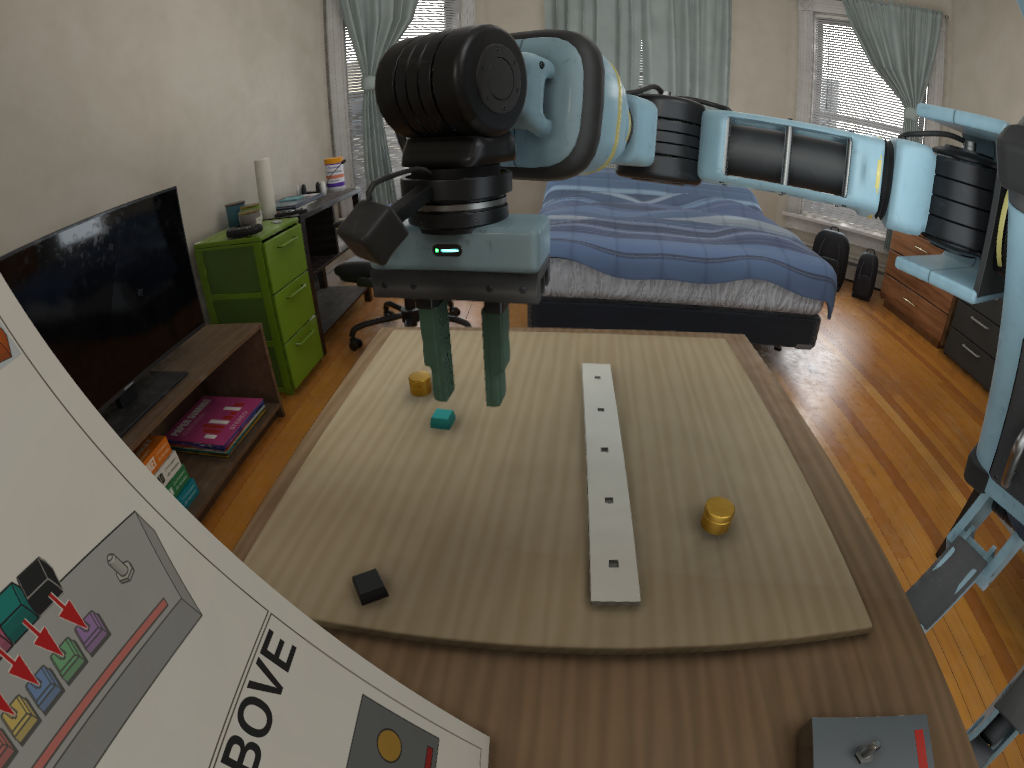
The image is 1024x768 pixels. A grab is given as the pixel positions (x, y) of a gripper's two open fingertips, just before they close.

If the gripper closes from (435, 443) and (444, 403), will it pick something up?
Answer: Yes

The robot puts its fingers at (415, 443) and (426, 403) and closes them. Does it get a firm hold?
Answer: No

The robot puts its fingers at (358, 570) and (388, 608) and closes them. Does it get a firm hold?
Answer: Yes

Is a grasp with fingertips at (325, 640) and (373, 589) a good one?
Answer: No

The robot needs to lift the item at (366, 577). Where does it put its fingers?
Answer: [[340, 600], [399, 579]]

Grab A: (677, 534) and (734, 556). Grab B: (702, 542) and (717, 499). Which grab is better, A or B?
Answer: B

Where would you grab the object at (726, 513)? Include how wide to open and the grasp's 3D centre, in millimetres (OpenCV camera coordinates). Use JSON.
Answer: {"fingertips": [[687, 513], [744, 530]], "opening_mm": 43, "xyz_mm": [143, 97, 332]}

